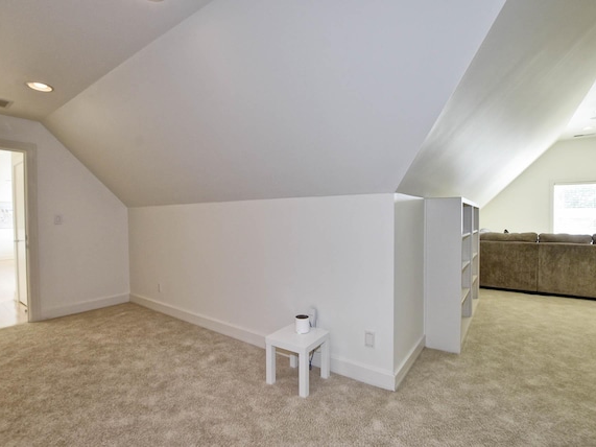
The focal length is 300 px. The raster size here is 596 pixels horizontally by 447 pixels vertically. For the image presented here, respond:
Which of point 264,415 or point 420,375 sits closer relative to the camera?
point 264,415

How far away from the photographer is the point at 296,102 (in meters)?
1.85

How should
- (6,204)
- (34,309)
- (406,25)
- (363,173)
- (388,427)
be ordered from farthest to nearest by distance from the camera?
(6,204) → (34,309) → (363,173) → (388,427) → (406,25)

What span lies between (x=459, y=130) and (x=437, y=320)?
5.49 feet

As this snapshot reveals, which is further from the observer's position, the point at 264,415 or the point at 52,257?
the point at 52,257

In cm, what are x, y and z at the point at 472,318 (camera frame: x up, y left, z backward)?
(-112, -206, -360)

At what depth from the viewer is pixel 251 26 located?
161 centimetres

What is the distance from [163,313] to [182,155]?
2163mm

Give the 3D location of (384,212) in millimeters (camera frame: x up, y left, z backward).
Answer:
(77, -612, -2150)

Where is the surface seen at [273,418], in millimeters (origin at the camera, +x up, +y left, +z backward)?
(-1162, 143, -1815)

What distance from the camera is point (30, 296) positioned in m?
3.58

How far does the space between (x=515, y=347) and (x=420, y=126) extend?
239cm

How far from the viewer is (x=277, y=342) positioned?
2.15 m

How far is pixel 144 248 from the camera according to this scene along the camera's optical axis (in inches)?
165

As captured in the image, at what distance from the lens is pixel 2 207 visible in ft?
30.2

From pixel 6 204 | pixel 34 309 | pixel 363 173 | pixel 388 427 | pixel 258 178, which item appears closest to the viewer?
pixel 388 427

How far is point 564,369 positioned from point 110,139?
459cm

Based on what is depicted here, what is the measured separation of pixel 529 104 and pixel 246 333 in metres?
3.70

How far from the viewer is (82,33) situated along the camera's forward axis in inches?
75.0

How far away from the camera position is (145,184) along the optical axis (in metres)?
3.61

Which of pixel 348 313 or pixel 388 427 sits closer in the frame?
pixel 388 427

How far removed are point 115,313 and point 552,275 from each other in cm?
609

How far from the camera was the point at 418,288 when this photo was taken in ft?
8.79
